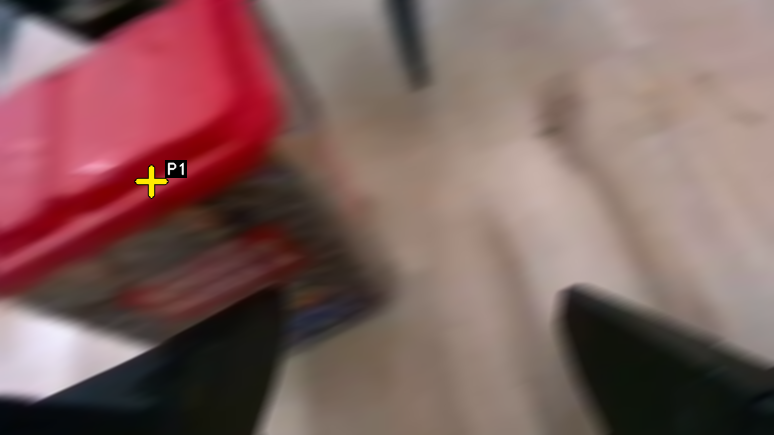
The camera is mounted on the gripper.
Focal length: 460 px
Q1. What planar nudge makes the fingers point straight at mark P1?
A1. 49 millimeters left and 39 millimeters up should do it.

